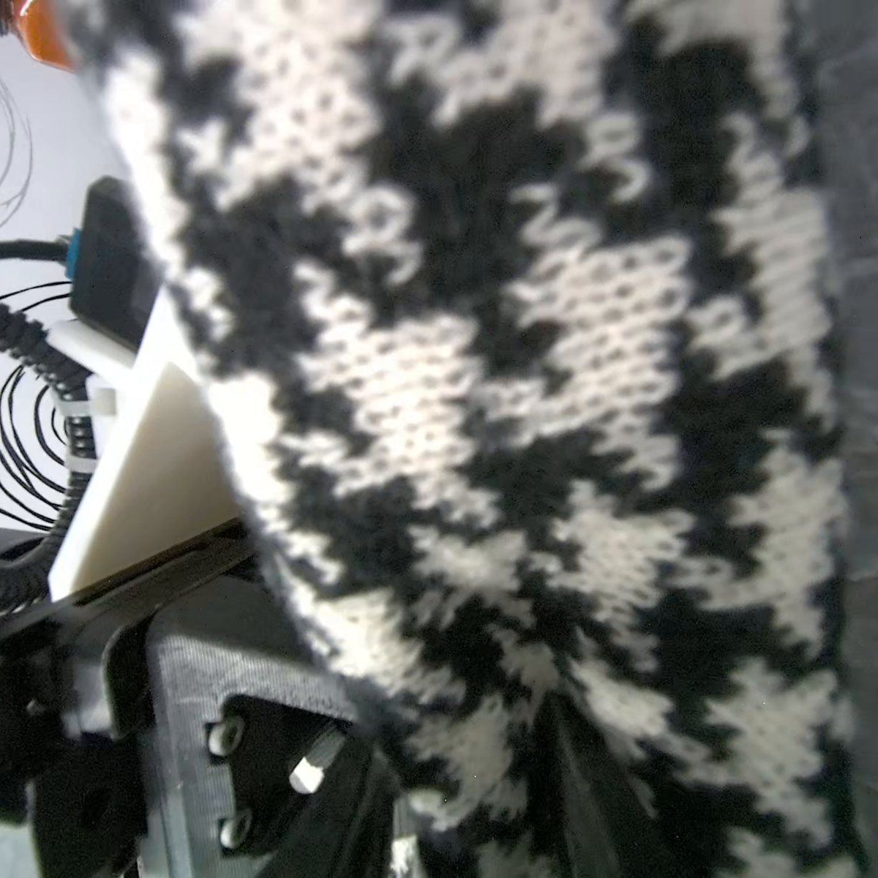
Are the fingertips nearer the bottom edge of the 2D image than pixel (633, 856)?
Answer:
No.
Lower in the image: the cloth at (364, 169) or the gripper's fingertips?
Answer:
The gripper's fingertips are lower in the image.
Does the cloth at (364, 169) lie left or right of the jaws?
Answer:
Easy: left.
